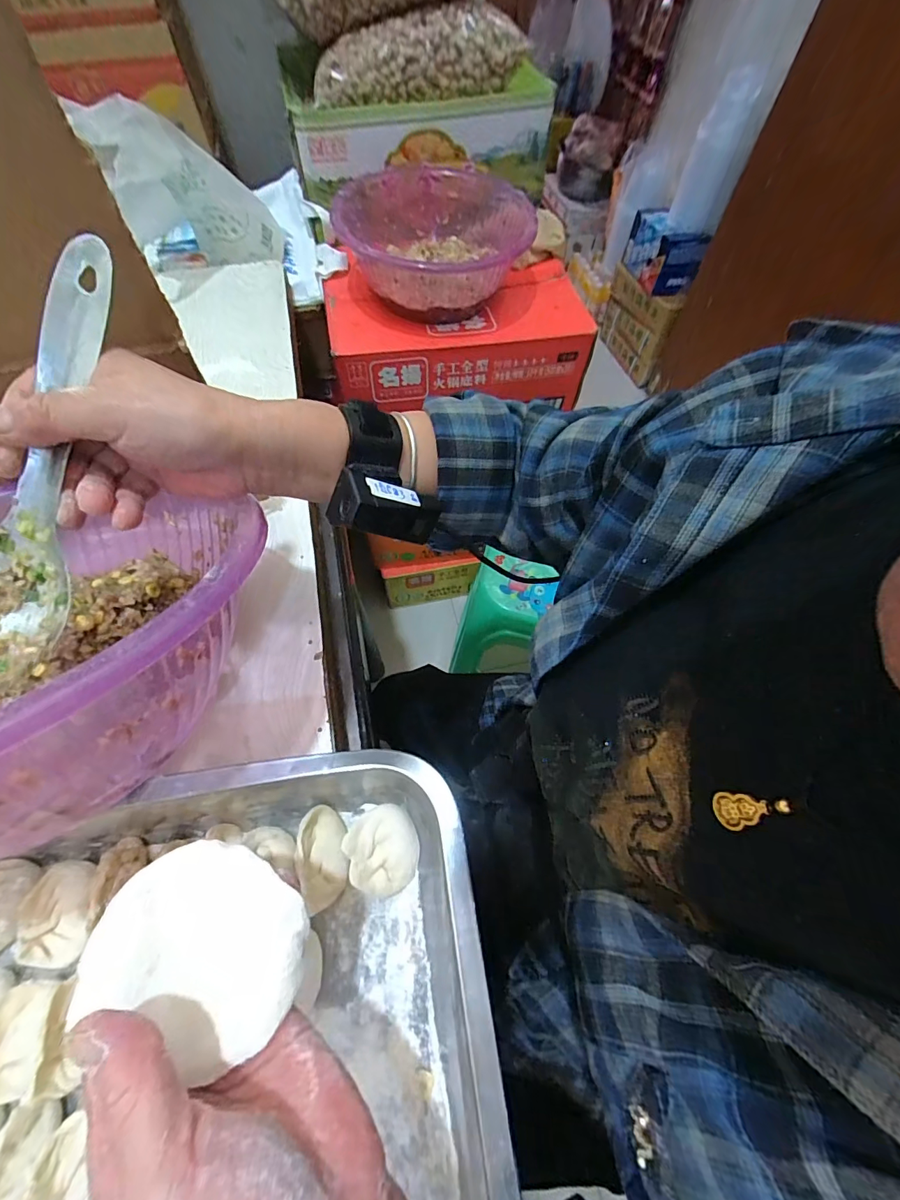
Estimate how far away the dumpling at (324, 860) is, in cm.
28.2
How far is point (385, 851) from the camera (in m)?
0.267
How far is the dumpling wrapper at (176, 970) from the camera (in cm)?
18.6
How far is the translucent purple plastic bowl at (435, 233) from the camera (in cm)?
73.3
